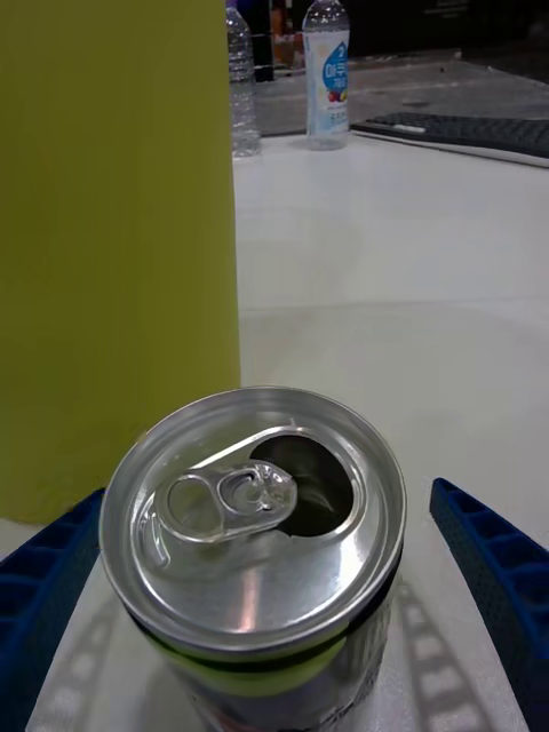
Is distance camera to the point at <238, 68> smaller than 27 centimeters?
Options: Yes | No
No

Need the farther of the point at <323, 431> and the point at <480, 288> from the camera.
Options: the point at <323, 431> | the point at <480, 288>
the point at <480, 288>

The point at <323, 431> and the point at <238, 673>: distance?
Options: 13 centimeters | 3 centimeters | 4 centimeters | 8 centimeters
4 centimeters

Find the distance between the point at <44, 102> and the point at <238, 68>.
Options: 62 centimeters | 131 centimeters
62 centimeters

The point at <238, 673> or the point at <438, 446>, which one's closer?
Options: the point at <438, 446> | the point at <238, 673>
the point at <238, 673>

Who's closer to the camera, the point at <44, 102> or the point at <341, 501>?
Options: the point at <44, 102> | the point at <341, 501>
the point at <341, 501>

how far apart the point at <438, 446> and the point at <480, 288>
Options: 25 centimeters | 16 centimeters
16 centimeters

